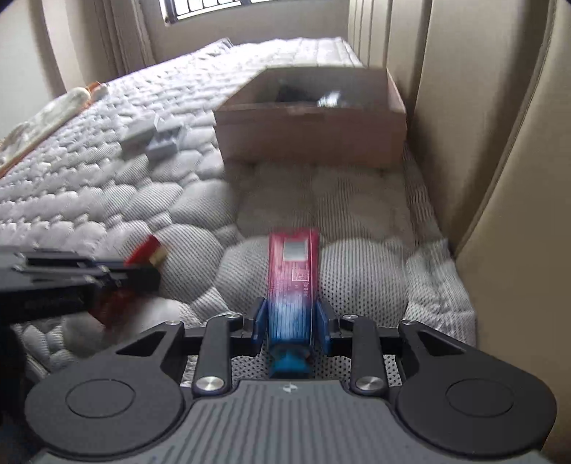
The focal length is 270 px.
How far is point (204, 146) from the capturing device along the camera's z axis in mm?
347

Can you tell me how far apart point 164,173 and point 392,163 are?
26.8cm

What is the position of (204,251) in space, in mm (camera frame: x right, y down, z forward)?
(-66, 16, 214)

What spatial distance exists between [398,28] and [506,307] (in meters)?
0.395

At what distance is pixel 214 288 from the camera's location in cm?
19.4

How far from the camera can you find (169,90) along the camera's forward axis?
0.636 meters

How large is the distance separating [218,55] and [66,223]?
1.041 metres

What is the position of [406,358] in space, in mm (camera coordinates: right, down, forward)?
(36, 37, 68)

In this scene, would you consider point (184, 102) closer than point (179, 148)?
No

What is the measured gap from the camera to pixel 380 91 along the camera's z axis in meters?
0.364

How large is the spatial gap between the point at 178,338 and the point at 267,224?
16.2cm

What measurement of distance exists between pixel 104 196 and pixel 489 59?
1.358ft

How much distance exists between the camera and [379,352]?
69 mm

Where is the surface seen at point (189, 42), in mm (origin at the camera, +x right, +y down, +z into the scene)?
(-823, -1615, 1790)

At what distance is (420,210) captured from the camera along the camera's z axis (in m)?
0.226

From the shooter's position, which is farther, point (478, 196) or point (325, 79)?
point (325, 79)

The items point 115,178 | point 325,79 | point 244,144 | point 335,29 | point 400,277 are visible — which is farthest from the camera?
point 335,29

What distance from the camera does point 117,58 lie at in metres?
1.726

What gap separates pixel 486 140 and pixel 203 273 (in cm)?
22.3

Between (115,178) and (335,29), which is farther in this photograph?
(335,29)

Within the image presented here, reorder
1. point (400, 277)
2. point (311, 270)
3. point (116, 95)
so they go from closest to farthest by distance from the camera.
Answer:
point (311, 270) → point (400, 277) → point (116, 95)

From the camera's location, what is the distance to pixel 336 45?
35.15 inches

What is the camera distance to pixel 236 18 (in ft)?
5.393
